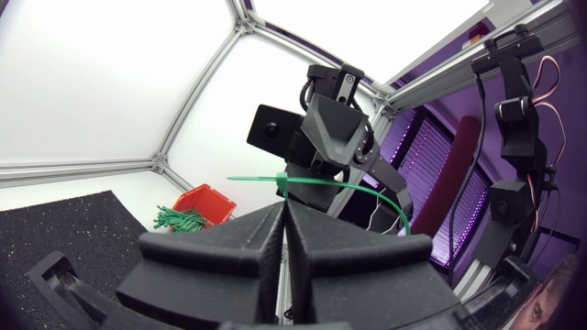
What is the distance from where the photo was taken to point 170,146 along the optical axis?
82.3 centimetres

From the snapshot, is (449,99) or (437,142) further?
(437,142)

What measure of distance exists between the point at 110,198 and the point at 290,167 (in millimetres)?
548

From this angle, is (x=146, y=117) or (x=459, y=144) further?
(x=459, y=144)

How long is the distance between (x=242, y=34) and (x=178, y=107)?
16.66 inches

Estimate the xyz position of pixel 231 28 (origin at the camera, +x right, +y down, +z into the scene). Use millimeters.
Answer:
(-233, -529, 779)

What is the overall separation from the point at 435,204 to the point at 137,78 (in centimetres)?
258.8

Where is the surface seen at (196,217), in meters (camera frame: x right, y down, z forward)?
(-0.295, 0.227, 0.629)

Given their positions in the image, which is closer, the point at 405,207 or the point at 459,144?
the point at 405,207

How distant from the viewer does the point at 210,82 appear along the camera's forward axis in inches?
32.36

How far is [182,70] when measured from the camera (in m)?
0.681

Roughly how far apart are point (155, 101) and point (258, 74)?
0.423 meters

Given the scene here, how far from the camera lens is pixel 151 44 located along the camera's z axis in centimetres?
46.5

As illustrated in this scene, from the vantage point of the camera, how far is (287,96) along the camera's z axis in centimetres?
81.2

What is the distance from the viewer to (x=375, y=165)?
351 millimetres

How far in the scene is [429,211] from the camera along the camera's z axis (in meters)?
1.804

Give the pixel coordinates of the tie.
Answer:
(345, 183)

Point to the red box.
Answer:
[206,202]

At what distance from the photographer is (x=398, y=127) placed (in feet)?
8.001
